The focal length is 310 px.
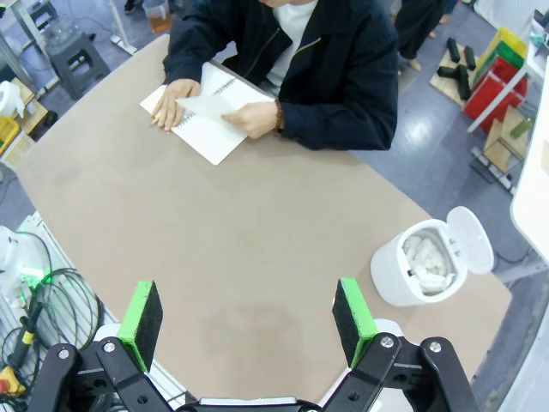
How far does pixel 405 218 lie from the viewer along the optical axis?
24.93 inches

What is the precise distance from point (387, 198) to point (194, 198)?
40.9 cm

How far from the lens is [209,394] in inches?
19.88

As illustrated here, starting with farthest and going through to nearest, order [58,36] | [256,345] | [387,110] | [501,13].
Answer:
[501,13] > [58,36] > [387,110] > [256,345]

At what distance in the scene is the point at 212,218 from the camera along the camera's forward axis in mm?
617

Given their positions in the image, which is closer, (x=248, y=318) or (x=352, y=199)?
(x=248, y=318)

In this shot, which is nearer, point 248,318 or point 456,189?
point 248,318

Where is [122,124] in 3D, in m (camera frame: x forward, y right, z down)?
(0.685, -0.374, -0.221)

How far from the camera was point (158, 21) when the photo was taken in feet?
6.14

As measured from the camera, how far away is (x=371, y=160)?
5.579 feet

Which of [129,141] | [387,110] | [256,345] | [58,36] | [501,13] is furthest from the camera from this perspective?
[501,13]

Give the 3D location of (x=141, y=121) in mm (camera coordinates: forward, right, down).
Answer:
(688, -320, -223)

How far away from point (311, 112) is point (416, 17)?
146.4cm

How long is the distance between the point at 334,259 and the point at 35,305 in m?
0.72

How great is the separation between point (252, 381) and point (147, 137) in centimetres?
57.0

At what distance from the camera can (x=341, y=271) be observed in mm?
591

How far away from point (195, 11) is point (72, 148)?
477 mm

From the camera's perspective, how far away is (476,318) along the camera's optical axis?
1.852 ft

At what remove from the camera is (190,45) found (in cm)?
68.5

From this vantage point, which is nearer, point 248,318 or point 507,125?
point 248,318

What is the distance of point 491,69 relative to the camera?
158.5cm

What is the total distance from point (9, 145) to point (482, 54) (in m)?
3.83

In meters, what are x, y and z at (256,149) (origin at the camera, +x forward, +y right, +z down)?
(0.670, -0.040, -0.139)
